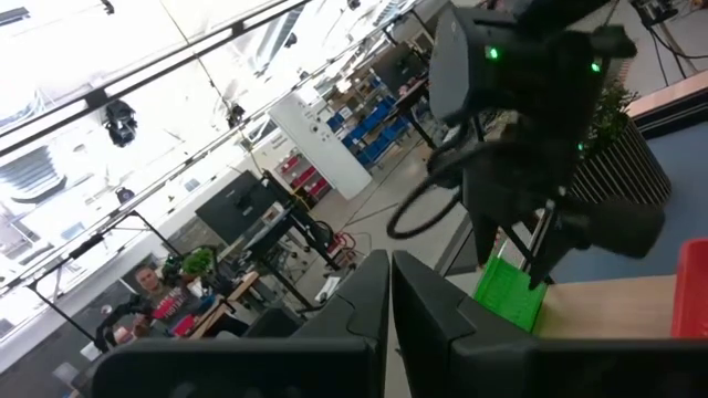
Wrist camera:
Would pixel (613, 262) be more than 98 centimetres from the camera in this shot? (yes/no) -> no
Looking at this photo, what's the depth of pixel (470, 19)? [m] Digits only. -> 0.245
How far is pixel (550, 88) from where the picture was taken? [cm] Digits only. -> 25.9
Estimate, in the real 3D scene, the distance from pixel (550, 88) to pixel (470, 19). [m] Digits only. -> 0.077
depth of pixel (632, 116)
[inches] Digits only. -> 25.6
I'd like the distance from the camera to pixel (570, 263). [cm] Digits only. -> 49.4
